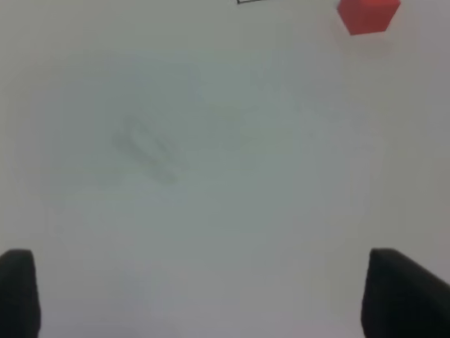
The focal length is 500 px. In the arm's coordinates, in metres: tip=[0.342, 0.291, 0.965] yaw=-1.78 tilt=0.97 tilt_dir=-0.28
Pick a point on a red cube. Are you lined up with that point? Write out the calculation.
Red cube: pixel (368, 4)
Where the gripper would land if lowered straight down: below the picture
Offset right in the picture ≈ 0.171 m
Offset up in the picture ≈ 0.295 m
Picture right, in the arm's axes = (cos(yaw), sin(yaw)) = (cos(-1.78), sin(-1.78)) = (-0.208, -0.978)
Picture up, in the arm's axes = (-sin(yaw), cos(yaw)) = (0.978, -0.208)
Move = offset right × picture right + offset up × picture up = 0.171 × (-0.208, -0.978) + 0.295 × (0.978, -0.208) = (0.253, -0.229) m
Target = tip + move = (0.342, 0.291) + (0.253, -0.229) = (0.595, 0.062) m
Length of the move = √(0.253² + (-0.229)²) = 0.341 m
Lined up (within 0.02 m)? 0.341 ≥ 0.02, so no
